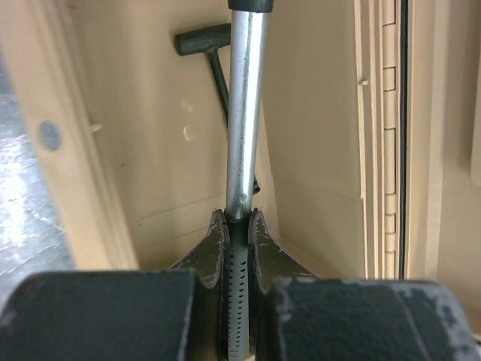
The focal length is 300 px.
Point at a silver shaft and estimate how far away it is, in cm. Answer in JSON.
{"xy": [249, 25], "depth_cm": 9.1}
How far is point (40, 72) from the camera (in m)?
0.135
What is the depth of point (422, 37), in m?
0.224
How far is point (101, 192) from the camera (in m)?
0.158
